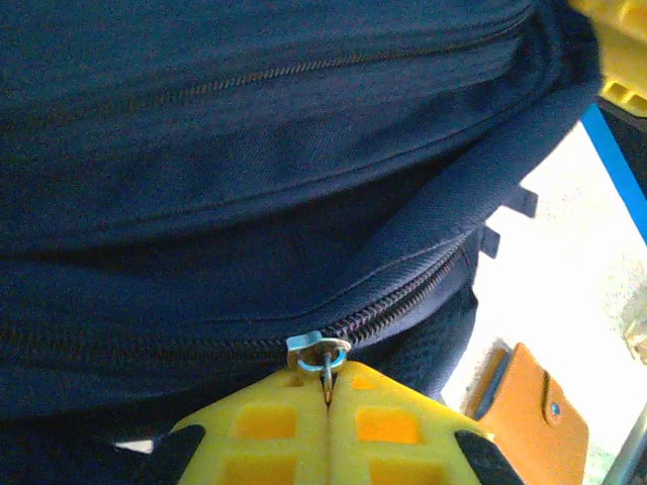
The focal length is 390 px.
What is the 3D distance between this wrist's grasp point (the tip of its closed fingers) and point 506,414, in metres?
0.254

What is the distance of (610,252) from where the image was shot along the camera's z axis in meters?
0.429

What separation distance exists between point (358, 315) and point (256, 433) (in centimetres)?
3.3

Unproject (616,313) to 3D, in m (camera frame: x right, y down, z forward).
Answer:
(0.306, 0.075, 0.406)

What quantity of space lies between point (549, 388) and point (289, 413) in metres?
0.318

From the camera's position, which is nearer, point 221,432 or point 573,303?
point 221,432

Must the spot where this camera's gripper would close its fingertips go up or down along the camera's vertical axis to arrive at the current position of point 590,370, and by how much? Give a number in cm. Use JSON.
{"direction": "down", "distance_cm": 8.6}

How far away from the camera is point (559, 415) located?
1.014 feet

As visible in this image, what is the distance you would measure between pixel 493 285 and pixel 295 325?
290 millimetres

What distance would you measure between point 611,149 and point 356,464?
577mm

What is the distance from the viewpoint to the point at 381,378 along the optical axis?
0.081 m

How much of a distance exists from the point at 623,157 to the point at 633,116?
15.46 inches

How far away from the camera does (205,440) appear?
60 millimetres

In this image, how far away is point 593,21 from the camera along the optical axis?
15.8 cm

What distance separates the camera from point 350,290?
94 mm

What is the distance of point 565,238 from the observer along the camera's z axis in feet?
1.303

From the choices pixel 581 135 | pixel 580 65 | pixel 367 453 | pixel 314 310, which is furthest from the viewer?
pixel 581 135

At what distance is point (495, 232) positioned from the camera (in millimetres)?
352

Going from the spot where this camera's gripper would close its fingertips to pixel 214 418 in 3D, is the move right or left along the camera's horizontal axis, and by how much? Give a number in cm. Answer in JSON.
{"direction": "left", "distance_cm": 2.0}

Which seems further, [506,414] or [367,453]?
[506,414]

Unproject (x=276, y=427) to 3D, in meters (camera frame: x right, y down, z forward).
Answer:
(-0.009, 0.034, 0.072)

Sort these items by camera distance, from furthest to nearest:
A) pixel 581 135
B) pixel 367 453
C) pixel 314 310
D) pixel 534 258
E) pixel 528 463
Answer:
pixel 581 135
pixel 534 258
pixel 528 463
pixel 314 310
pixel 367 453

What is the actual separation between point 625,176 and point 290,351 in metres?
0.564

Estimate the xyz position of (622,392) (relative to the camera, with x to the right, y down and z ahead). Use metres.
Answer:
(0.291, 0.147, 0.379)

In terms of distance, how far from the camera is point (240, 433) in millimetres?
66

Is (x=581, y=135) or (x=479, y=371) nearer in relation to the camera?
(x=479, y=371)

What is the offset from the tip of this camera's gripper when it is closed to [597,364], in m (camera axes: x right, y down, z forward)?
(0.261, 0.083, 0.278)
